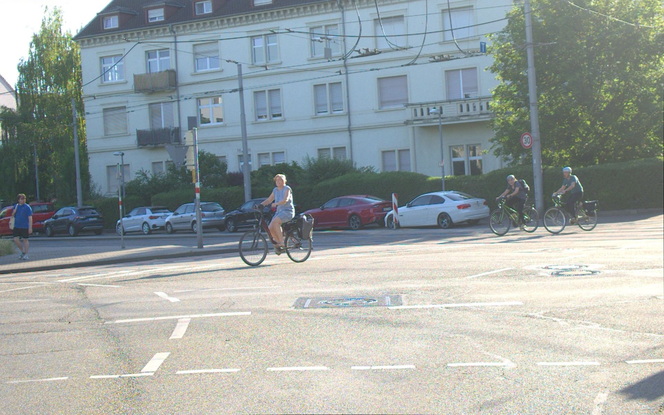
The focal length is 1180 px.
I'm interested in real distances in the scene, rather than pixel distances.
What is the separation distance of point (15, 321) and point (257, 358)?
507 cm

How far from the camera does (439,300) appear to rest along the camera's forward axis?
14.2 metres

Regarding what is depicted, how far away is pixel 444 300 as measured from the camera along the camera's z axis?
14183 mm

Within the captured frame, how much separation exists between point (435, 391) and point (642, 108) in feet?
139

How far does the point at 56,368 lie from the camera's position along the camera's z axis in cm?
1017

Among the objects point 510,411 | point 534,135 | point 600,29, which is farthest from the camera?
point 600,29

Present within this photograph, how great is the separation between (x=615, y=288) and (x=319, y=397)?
7.55m

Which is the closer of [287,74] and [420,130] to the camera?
[420,130]

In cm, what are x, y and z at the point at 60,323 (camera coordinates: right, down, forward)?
(-309, 137, 1357)

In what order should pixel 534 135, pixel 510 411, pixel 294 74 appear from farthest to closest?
pixel 294 74
pixel 534 135
pixel 510 411

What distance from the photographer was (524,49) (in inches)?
2111

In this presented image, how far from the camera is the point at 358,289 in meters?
15.9

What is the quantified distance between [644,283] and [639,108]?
1373 inches

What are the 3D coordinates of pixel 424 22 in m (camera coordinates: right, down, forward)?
(5.57, -10.48, 69.41)

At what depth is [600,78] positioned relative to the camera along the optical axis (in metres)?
47.6

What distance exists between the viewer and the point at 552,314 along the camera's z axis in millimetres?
12720

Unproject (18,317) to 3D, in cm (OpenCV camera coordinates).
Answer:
(-375, 137, 1425)

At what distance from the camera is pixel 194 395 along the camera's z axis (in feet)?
28.0

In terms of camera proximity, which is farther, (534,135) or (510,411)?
(534,135)

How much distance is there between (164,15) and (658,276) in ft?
217

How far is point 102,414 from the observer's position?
7.94 metres

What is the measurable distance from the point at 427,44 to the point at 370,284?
53924 mm
